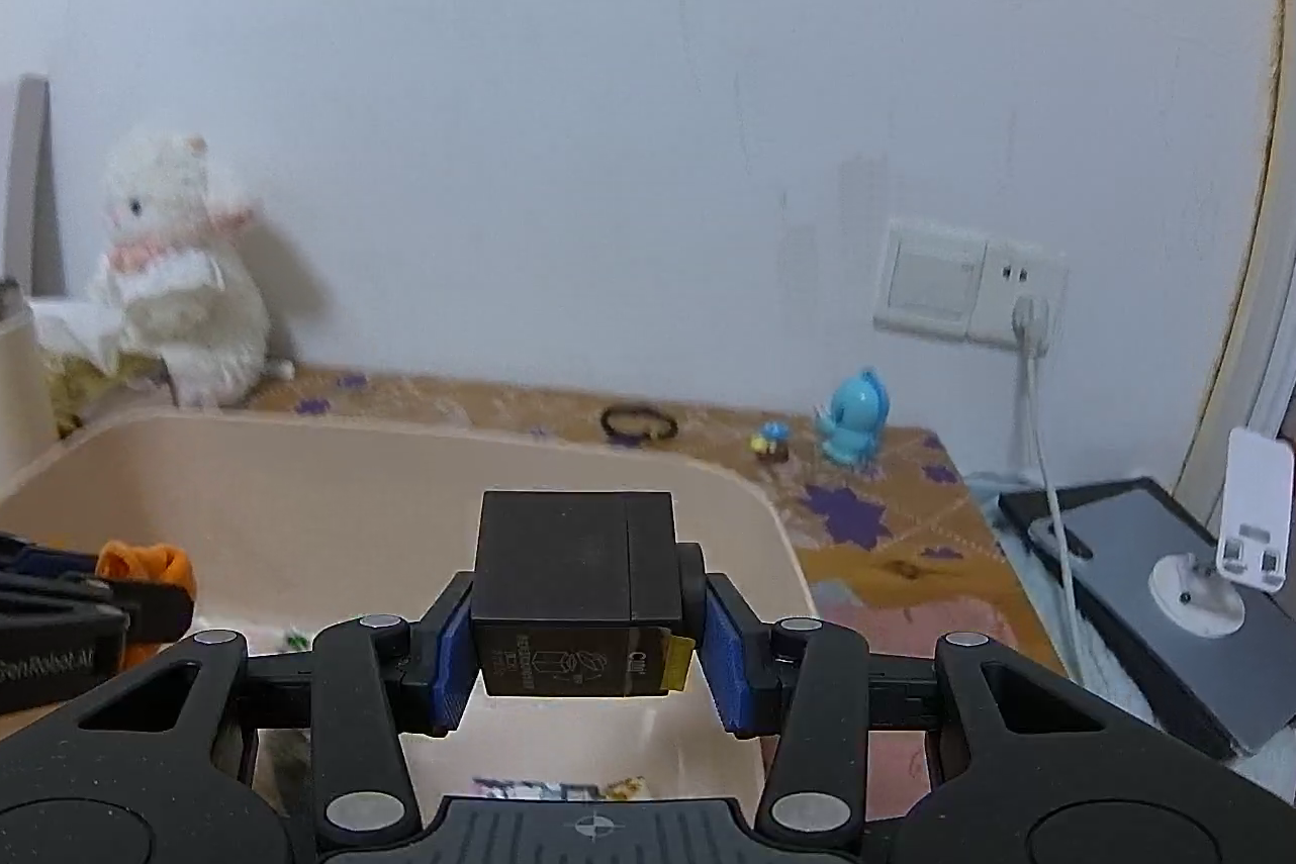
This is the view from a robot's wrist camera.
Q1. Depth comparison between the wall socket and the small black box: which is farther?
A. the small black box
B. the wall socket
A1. B

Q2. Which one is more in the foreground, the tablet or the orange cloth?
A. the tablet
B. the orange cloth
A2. B

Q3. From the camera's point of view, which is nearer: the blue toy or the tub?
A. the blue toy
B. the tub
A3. B

